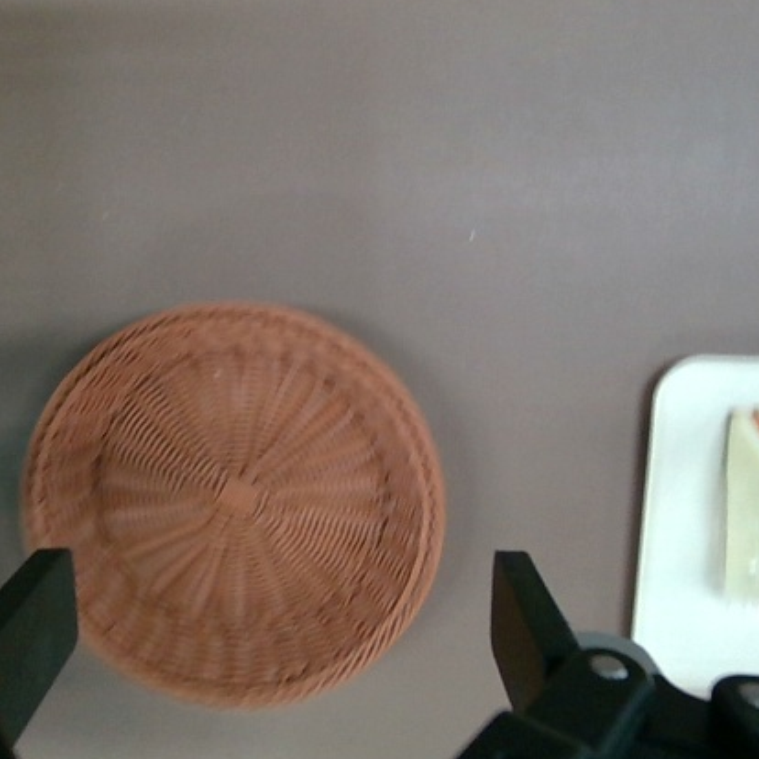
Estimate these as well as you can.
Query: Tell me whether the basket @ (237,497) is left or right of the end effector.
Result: Left.
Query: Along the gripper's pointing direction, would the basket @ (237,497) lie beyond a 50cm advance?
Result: No.
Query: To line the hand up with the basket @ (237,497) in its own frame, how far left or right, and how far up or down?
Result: 6.3cm left, then 12.8cm down.
